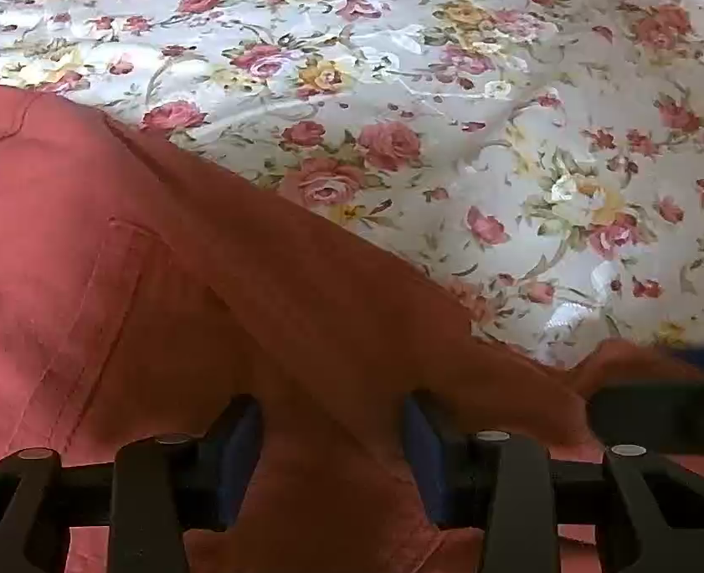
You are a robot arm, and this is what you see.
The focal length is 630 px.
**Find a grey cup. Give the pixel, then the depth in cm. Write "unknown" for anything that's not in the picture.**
unknown

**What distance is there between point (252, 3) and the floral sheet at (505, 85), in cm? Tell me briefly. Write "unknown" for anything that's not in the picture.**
13.7 cm or so.

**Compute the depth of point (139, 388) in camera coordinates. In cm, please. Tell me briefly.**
About 13.7 cm from the camera.

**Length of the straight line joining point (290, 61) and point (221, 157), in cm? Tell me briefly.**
Best guess: 7.0 cm.

